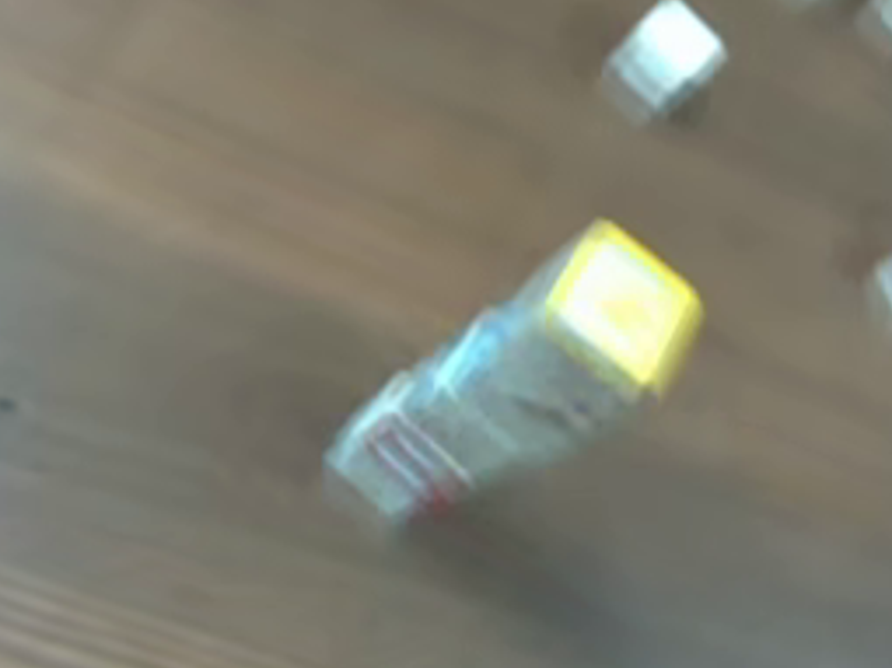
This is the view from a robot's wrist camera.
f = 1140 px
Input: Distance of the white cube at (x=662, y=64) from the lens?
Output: 0.484 meters.
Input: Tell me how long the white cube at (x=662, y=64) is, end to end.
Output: 0.050 meters.
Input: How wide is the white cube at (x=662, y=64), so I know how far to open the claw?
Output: 0.036 meters.
